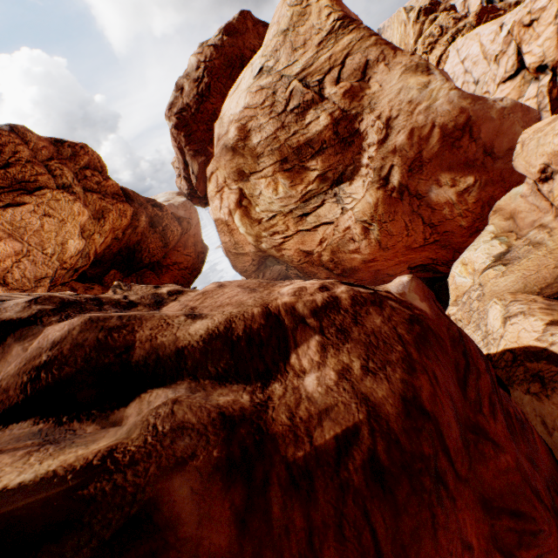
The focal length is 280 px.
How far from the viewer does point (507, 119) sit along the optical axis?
19.0 meters

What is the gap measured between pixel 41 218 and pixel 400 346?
27932mm

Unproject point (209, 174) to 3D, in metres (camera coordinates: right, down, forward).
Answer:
(-6.94, -10.43, 27.92)

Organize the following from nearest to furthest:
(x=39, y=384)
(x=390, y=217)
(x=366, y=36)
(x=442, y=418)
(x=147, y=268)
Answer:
(x=39, y=384) → (x=442, y=418) → (x=390, y=217) → (x=366, y=36) → (x=147, y=268)

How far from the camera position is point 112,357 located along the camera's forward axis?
16.0 ft

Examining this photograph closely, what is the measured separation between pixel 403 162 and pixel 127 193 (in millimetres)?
31450

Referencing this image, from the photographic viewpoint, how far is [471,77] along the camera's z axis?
159ft

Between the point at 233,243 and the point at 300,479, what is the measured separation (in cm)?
2496

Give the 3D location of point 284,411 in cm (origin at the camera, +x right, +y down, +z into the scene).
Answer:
(9, 203, 426)

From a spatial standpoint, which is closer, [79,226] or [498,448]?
[498,448]

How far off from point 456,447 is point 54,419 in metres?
6.76

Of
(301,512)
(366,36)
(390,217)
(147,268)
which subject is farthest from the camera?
(147,268)

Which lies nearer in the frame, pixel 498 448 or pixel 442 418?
pixel 442 418

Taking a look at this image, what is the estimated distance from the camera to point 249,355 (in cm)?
510

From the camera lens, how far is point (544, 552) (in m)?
5.03

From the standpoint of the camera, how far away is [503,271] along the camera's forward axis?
13984mm

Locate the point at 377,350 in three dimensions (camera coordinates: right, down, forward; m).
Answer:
(1.88, 1.37, 5.30)

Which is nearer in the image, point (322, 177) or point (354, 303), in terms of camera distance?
point (354, 303)

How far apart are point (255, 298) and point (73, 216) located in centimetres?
2468

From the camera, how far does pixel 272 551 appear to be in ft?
10.5

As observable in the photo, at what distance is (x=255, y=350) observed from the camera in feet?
17.0

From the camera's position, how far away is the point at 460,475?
496 cm

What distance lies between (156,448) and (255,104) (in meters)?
27.0
